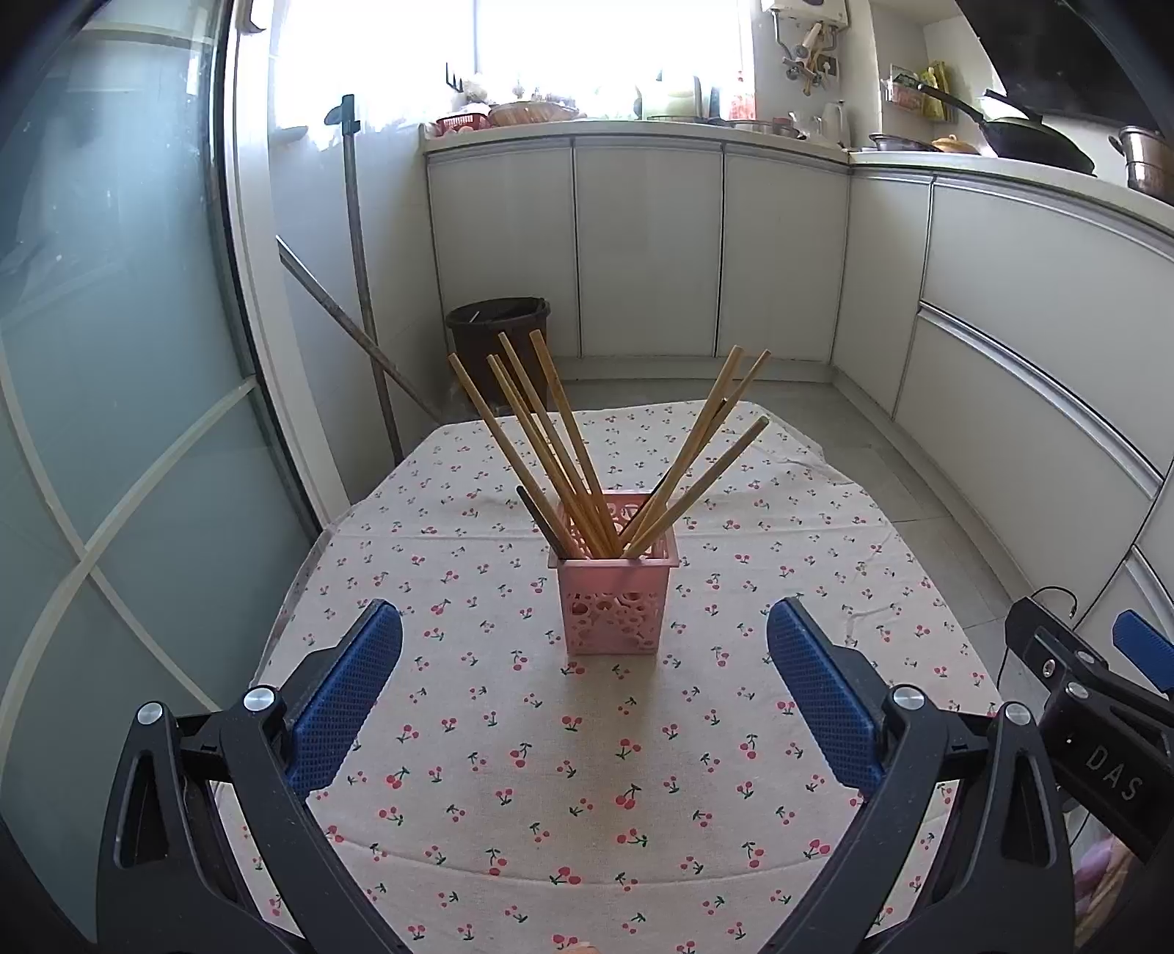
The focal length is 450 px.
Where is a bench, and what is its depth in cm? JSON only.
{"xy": [513, 807], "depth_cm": 22.3}
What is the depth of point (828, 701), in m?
0.074
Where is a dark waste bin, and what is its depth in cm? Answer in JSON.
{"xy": [475, 346], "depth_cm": 100.5}
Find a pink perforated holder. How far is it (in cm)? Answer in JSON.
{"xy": [615, 603], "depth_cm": 28.6}
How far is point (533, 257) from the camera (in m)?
1.124
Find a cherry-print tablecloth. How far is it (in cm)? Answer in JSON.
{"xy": [455, 704], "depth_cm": 28.5}
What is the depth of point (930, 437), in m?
0.826
